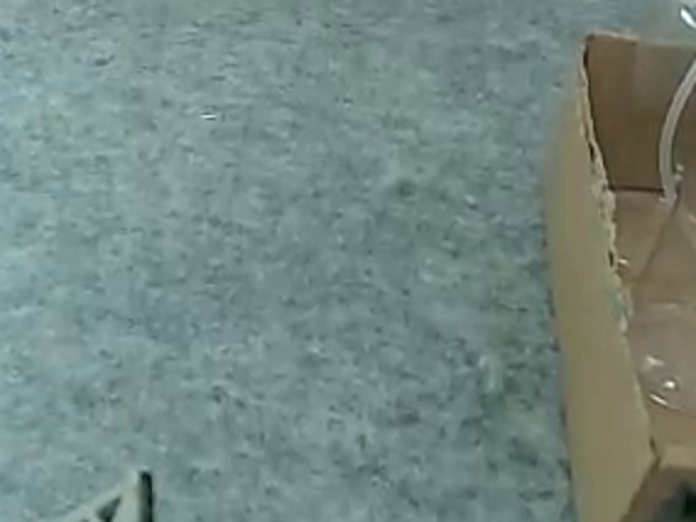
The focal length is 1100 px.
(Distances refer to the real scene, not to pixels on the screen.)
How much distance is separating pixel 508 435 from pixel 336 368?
4.8 cm

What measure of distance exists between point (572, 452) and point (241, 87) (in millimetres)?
176

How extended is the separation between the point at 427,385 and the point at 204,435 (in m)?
0.062

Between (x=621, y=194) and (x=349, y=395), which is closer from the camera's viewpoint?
(x=349, y=395)

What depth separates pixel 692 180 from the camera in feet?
0.914

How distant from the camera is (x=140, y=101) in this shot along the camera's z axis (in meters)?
0.371

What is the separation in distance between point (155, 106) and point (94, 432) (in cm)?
13.8

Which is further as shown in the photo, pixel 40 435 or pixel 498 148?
pixel 498 148

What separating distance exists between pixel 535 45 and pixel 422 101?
2.47 inches

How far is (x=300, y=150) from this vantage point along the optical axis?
36.0 centimetres

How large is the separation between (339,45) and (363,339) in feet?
0.475

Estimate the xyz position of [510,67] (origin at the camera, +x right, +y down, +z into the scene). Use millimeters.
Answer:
(59, -70, 413)

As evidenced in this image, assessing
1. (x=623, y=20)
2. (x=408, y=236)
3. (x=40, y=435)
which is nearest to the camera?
(x=40, y=435)

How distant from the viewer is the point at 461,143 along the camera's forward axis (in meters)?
0.375

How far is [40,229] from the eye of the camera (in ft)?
1.047

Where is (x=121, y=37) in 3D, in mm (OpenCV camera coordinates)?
(-81, -80, 398)

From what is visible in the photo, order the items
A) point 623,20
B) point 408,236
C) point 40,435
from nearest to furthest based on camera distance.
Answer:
point 40,435 → point 408,236 → point 623,20

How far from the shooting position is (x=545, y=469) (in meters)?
0.278

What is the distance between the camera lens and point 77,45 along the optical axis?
0.390 metres

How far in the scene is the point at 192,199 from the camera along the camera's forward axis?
0.337m

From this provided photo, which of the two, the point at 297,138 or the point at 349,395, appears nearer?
the point at 349,395

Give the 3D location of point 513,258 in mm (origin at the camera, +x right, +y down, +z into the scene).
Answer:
(49, -1, 336)

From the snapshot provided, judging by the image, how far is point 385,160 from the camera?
0.363 meters
